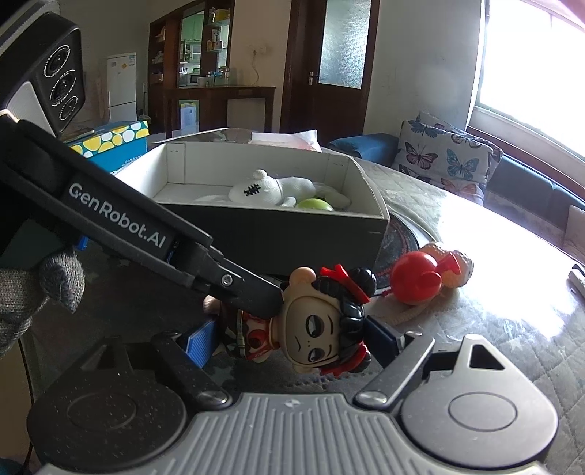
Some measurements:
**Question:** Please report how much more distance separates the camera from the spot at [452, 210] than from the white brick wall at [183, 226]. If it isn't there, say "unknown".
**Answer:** unknown

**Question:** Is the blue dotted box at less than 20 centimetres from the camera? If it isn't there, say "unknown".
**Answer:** Nope.

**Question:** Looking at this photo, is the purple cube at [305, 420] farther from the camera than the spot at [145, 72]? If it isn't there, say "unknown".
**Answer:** unknown

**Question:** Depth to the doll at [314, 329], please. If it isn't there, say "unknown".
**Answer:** ~11.5 centimetres.

